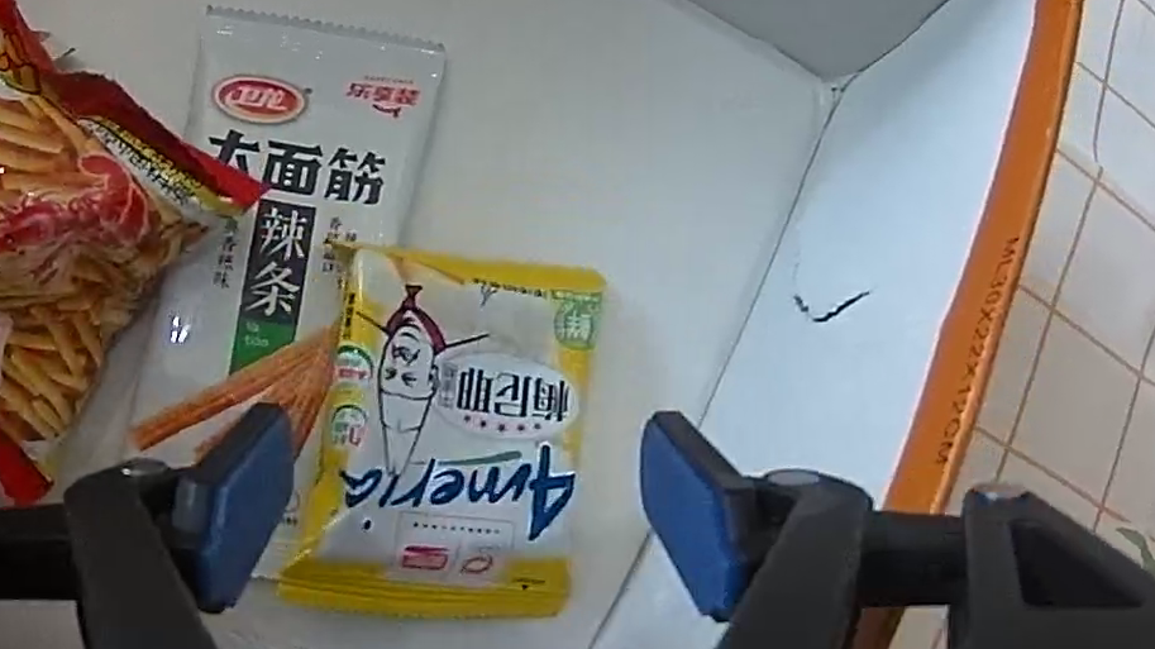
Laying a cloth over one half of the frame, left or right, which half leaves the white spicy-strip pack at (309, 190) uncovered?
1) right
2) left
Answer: 1)
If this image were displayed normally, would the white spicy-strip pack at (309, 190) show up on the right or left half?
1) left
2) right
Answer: 1)
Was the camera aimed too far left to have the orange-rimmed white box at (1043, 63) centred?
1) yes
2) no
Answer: 1)
